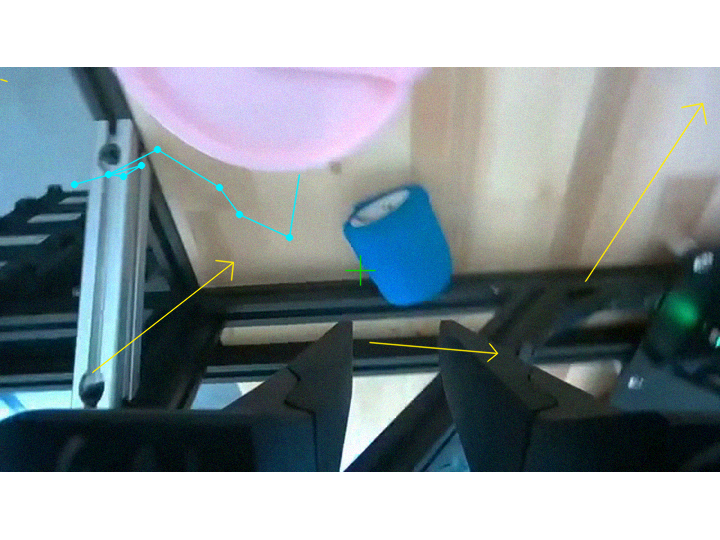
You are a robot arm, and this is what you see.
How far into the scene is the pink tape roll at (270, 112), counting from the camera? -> approximately 4.3in
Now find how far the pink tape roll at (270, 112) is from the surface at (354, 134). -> approximately 1.0in
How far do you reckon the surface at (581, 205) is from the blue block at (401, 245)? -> approximately 4.6in
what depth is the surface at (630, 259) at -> approximately 9.4in
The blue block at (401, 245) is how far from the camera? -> approximately 7.6in
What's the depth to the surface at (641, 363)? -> approximately 10.1in
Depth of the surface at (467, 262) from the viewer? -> approximately 9.5in
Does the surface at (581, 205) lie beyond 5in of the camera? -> yes
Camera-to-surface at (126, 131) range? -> approximately 7.5in
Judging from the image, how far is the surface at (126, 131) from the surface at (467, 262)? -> approximately 8.3in
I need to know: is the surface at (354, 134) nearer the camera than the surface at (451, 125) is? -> yes
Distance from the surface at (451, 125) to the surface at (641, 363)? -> approximately 8.6in
